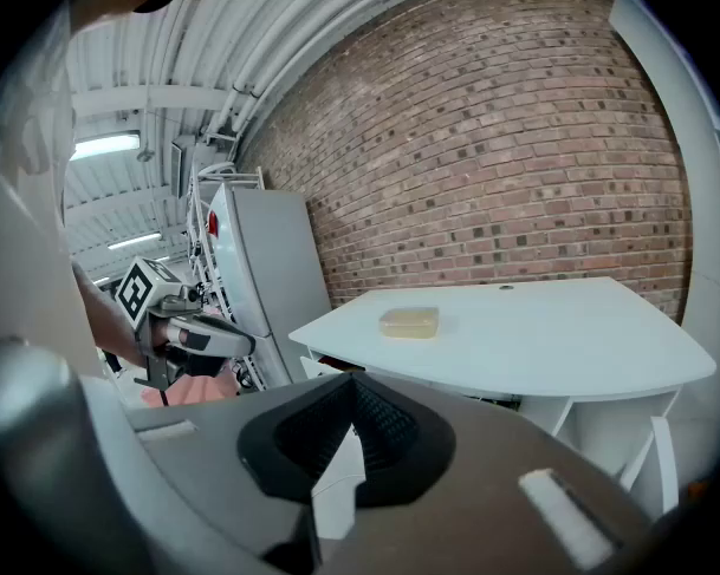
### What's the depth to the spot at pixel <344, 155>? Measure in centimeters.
Close to 94.3 centimeters.

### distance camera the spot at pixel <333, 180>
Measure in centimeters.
It's about 104.4 centimeters away.

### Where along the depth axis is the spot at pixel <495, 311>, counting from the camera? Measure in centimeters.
About 46.9 centimeters from the camera.

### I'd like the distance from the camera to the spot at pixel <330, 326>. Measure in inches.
Depth: 27.5 inches.

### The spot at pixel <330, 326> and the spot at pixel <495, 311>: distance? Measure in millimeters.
My estimate is 587 millimeters.

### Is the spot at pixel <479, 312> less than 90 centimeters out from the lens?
yep

